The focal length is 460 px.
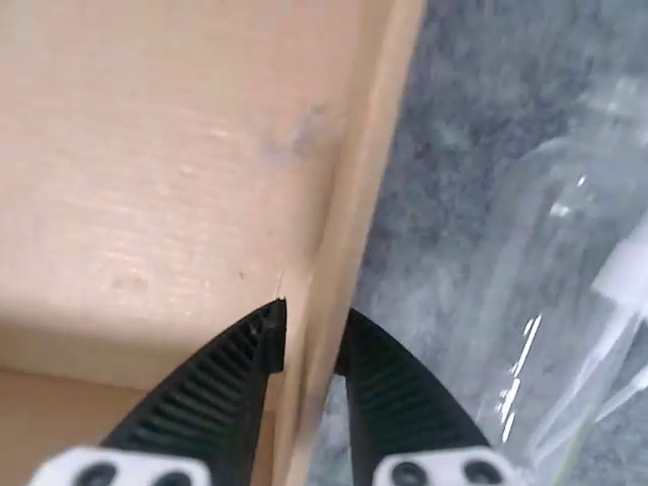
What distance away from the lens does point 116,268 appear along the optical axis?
0.499 feet

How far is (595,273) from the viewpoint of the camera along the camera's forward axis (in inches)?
5.68

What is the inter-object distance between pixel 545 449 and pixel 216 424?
0.132m

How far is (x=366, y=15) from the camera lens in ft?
0.415

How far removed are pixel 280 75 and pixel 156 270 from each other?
7.5 centimetres

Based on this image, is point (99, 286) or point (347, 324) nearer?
point (347, 324)

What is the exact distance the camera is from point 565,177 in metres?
0.137

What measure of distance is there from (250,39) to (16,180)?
0.283 ft

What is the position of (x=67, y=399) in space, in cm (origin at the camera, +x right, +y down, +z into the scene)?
(-9.2, 5.4, 15.8)

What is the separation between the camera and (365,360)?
108 mm

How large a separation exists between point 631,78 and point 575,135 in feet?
0.068

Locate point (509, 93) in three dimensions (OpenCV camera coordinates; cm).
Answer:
(5.0, -4.3, 13.0)

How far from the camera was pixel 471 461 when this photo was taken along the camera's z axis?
77 millimetres

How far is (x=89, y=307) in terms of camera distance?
156 mm

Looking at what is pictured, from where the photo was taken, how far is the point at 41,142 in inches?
5.51

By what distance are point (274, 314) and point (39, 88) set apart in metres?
0.097

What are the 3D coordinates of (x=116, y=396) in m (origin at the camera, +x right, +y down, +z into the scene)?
(-0.076, 0.054, 0.163)

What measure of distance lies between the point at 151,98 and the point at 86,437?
0.357 feet

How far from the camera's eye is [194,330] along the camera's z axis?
15.8cm
